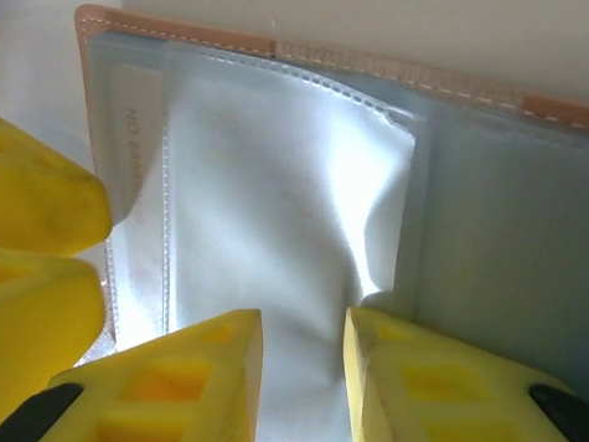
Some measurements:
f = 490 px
The tool-frame vertical offset from the gripper line to the white credit card seen at [137, 140] comes out to 1.0 in up.
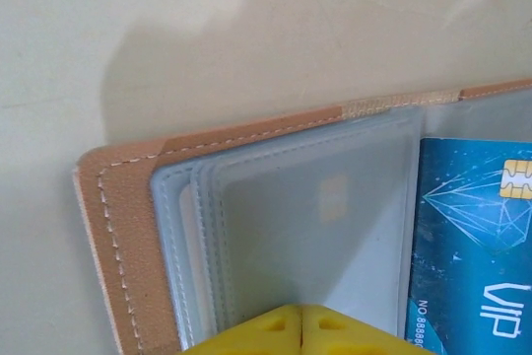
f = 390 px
The tool-frame vertical offset from the gripper line to the blue card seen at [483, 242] comes out to 0.4 in up.
